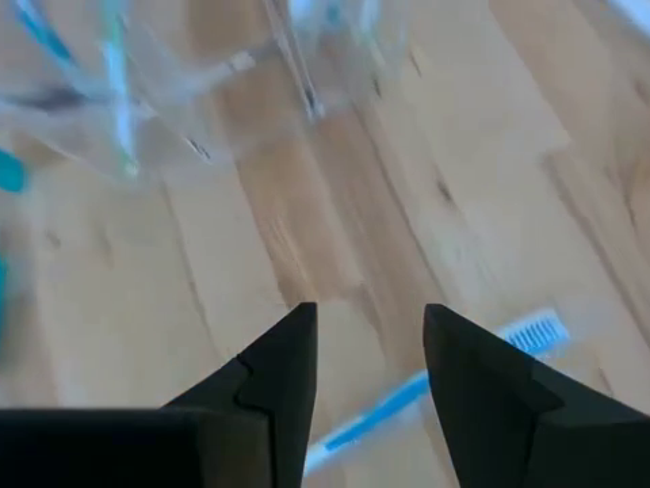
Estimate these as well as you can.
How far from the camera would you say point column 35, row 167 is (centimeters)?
About 28.1 centimeters.
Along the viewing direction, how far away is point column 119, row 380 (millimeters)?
Point column 119, row 380 sits about 239 millimeters away.
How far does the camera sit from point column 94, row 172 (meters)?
Approximately 0.273 meters.
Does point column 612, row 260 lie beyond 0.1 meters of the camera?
Yes
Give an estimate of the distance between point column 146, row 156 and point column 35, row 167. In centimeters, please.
I get 7.7 centimeters.
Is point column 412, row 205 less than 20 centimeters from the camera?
No
